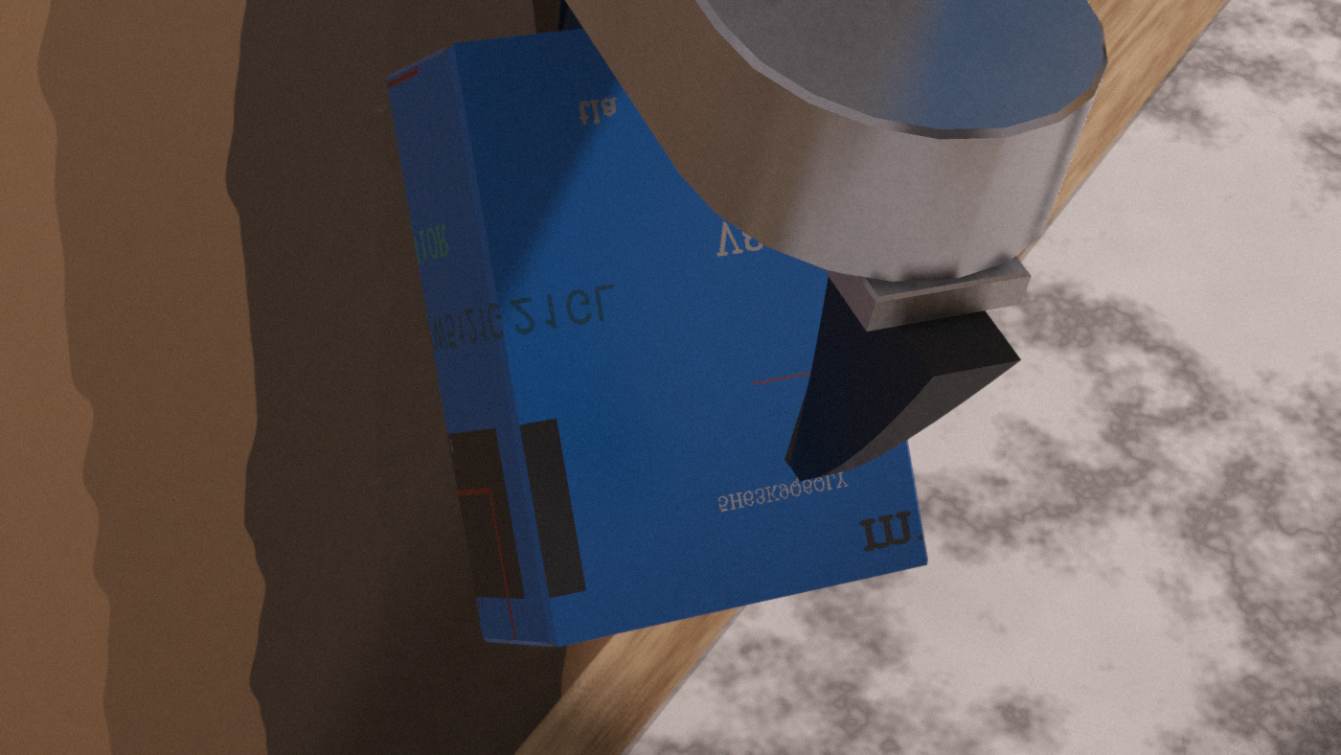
Comparing how far the box at (616, 361) and the surface at (1190, 440) are from the camera, the farther is the surface at (1190, 440).
The straight-line distance between the surface at (623, 420) and the box at (616, 361) is 9 mm.
Measured from the camera, the surface at (623, 420) is 410 mm away.
Of the surface at (170, 26) and the surface at (865, 9), the shallower in depth is the surface at (865, 9).
